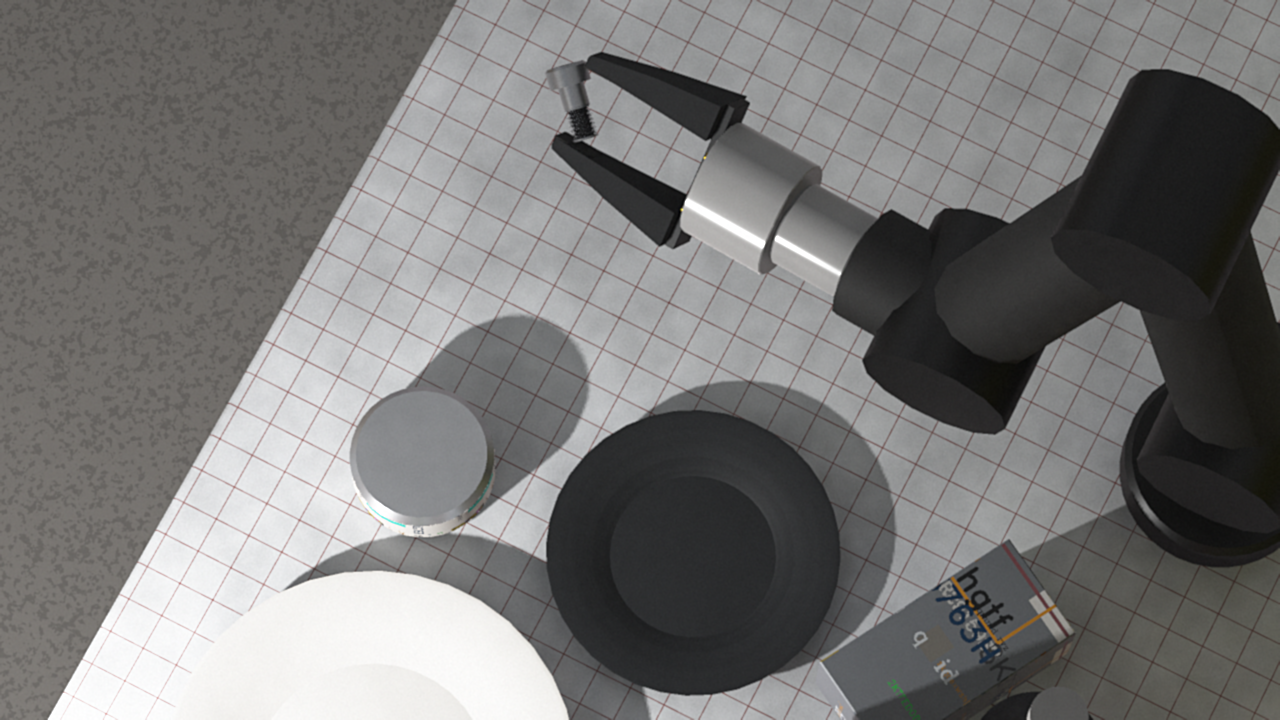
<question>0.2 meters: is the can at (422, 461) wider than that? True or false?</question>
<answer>false</answer>
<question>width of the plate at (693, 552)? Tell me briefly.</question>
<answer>Around 0.17 meters, I'd say.</answer>
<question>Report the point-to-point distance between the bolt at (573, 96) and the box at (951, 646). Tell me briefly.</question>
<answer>Around 0.38 meters.</answer>
